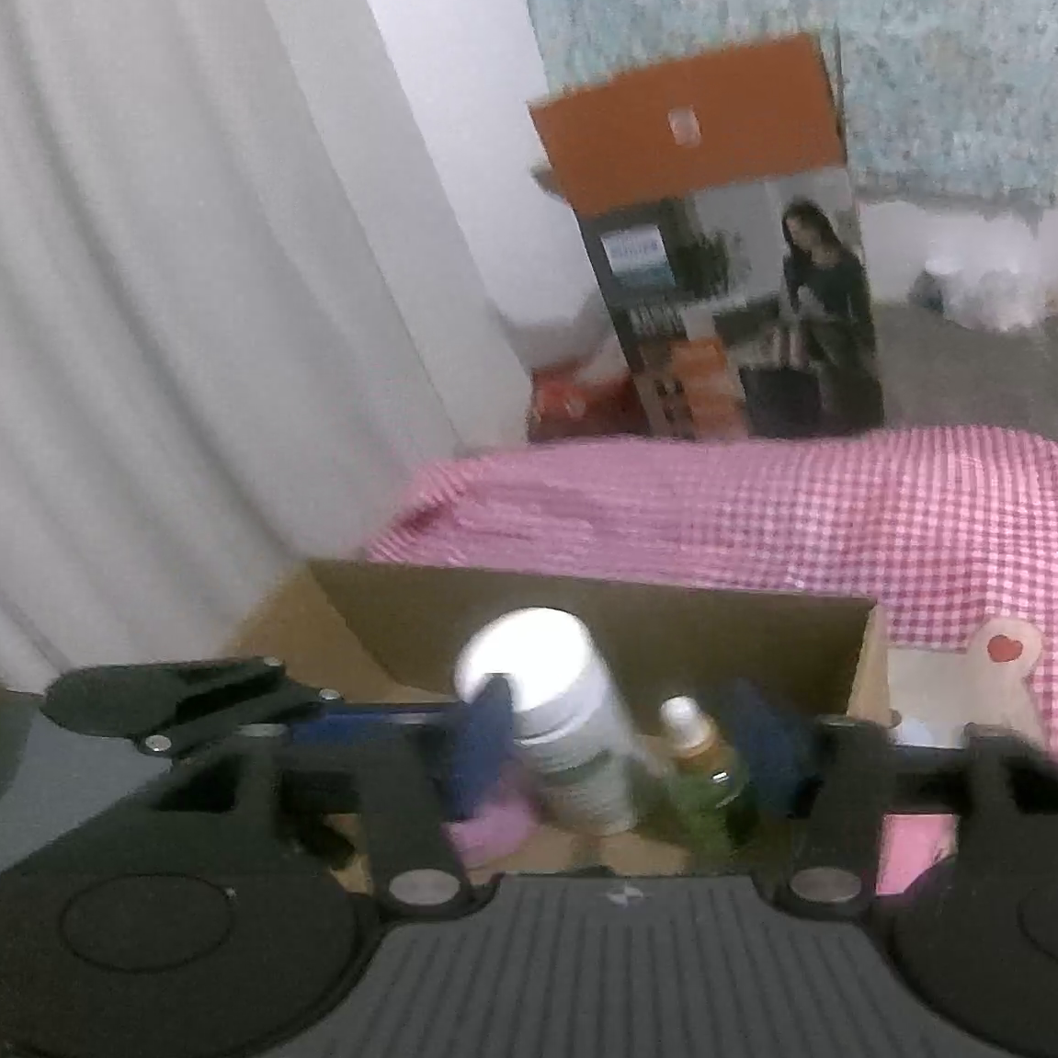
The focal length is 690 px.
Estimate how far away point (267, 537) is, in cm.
124.7
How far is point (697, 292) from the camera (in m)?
1.05
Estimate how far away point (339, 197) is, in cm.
122.6
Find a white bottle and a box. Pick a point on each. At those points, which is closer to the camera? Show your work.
White bottle: at (573, 730), depth ≈ 25.6 cm
Box: at (705, 182), depth ≈ 91.7 cm
Compare the depths: 25.6 < 91.7
Closer to the camera: white bottle
